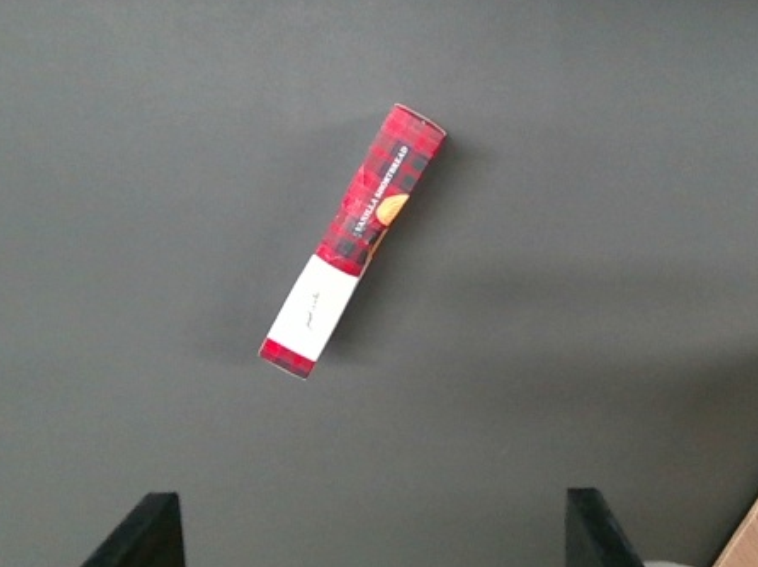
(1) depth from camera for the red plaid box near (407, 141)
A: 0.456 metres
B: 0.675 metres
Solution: A
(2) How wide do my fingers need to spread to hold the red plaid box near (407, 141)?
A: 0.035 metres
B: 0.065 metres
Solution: A
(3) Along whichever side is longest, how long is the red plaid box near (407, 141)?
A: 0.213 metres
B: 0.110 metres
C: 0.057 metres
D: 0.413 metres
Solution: A
